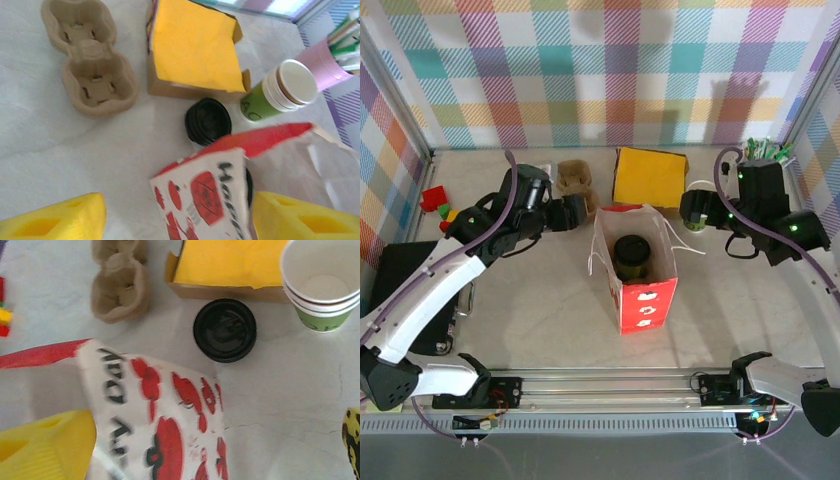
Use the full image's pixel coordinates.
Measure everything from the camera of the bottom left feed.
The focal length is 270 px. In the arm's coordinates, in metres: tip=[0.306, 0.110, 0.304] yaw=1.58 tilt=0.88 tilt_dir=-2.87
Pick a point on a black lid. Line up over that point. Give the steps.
Black lid: pixel (225, 330)
Where the gripper would land: (284, 427)
Gap right in the image ≈ -0.070 m
Gap up in the image ≈ 0.134 m
Image right, in the arm's axes = (cos(yaw), sin(yaw)) = (cos(1.58), sin(1.58)) = (-0.009, 1.000)
Image up, in the arm's axes = (-sin(yaw), cos(yaw)) = (-1.000, -0.009)
Move = gap right · image right + gap up · image up = -0.070 · (-0.009, 1.000) + 0.134 · (-1.000, -0.009) = (-0.133, -0.071) m
Goal = tip + move = (0.306, 0.110) + (-0.133, -0.071) = (0.173, 0.039) m
Distance to move = √((-0.133)² + (-0.071)²) = 0.151 m
Already lined up (within 0.02 m)? 0.151 ≥ 0.02, so no
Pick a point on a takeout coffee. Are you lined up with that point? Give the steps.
Takeout coffee: pixel (329, 280)
Where the gripper would land: (284, 427)
Gap right in the image ≈ 0.078 m
Gap up in the image ≈ 0.172 m
Image right, in the arm's axes = (cos(yaw), sin(yaw)) = (cos(1.58), sin(1.58)) = (-0.009, 1.000)
Image up, in the arm's axes = (-sin(yaw), cos(yaw)) = (-1.000, -0.009)
Move = gap right · image right + gap up · image up = 0.078 · (-0.009, 1.000) + 0.172 · (-1.000, -0.009) = (-0.173, 0.076) m
Goal = tip + move = (0.306, 0.110) + (-0.173, 0.076) = (0.133, 0.186) m
Distance to move = √((-0.173)² + 0.076²) = 0.189 m
Lined up (within 0.02 m)? 0.189 ≥ 0.02, so no
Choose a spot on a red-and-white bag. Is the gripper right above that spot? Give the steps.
Red-and-white bag: pixel (159, 423)
Where the gripper would land: (284, 427)
Gap right in the image ≈ -0.079 m
Gap up in the image ≈ 0.002 m
Image right, in the arm's axes = (cos(yaw), sin(yaw)) = (cos(1.58), sin(1.58)) = (-0.009, 1.000)
Image up, in the arm's axes = (-sin(yaw), cos(yaw)) = (-1.000, -0.009)
Move = gap right · image right + gap up · image up = -0.079 · (-0.009, 1.000) + 0.002 · (-1.000, -0.009) = (-0.001, -0.079) m
Goal = tip + move = (0.306, 0.110) + (-0.001, -0.079) = (0.305, 0.031) m
Distance to move = √((-0.001)² + (-0.079)²) = 0.079 m
Lined up (within 0.02 m)? 0.079 ≥ 0.02, so no
